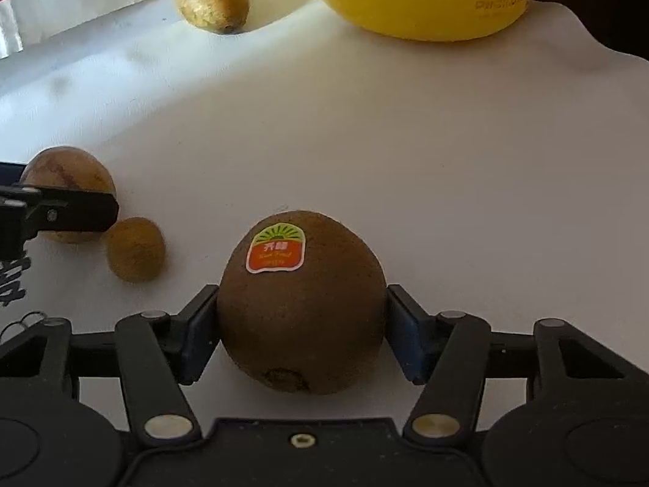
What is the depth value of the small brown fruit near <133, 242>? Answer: 18.3 centimeters
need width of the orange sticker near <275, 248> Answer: 1.6 centimeters
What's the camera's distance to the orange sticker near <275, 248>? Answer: 12.2 centimeters
